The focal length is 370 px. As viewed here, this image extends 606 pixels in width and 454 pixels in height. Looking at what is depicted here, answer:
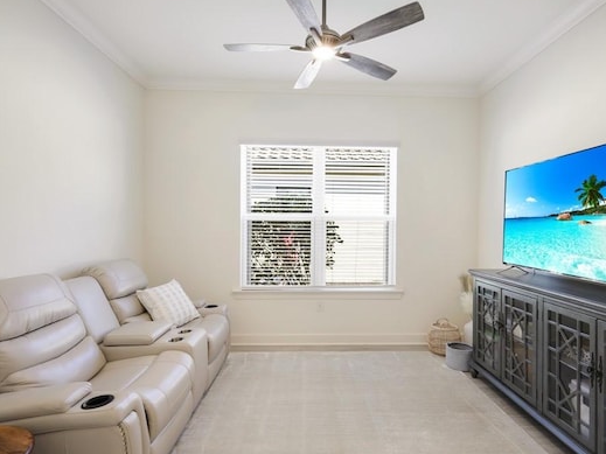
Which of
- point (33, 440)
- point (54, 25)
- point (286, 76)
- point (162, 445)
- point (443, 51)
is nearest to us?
point (33, 440)

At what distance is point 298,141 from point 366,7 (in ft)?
5.55

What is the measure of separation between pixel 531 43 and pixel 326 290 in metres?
2.98

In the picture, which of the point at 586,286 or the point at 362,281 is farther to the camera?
the point at 362,281

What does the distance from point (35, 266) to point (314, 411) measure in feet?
7.08

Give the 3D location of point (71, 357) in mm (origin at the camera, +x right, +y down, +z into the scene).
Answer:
(-1322, 752, 2137)

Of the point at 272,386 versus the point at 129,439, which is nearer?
the point at 129,439

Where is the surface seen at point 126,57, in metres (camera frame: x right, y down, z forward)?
(-1.65, -1.59, 3.56)

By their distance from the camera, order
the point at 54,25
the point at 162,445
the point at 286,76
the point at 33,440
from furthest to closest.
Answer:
the point at 286,76 > the point at 54,25 > the point at 162,445 > the point at 33,440

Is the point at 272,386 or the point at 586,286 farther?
the point at 272,386

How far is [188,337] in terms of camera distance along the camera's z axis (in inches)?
104

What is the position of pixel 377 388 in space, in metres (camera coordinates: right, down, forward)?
(0.63, 1.35, 3.02)

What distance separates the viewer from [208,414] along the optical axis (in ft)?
8.54

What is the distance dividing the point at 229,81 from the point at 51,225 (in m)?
2.29

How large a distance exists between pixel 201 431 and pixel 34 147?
2.17 meters

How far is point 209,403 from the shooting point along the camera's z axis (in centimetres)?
278

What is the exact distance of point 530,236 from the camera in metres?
2.69

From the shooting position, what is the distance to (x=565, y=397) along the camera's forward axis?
204 centimetres

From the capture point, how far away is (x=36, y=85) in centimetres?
252

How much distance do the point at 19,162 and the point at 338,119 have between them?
114 inches

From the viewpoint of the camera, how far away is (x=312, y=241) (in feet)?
13.8

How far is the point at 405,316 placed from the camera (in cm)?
413

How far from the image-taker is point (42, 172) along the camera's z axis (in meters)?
2.58
